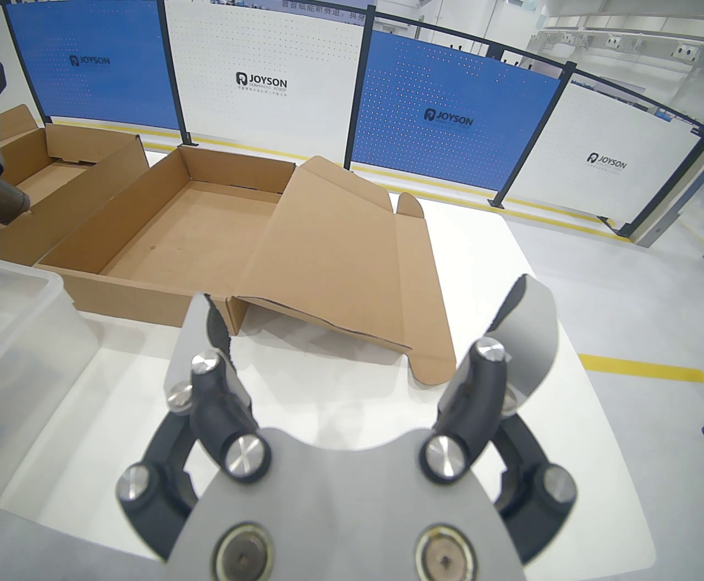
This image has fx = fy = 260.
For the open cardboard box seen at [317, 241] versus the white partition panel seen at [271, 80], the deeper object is the white partition panel.
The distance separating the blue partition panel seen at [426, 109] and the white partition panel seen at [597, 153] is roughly 148 cm.
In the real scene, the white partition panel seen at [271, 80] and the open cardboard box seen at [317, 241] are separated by 229 cm, point to point.
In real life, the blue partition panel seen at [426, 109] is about 140 cm long.
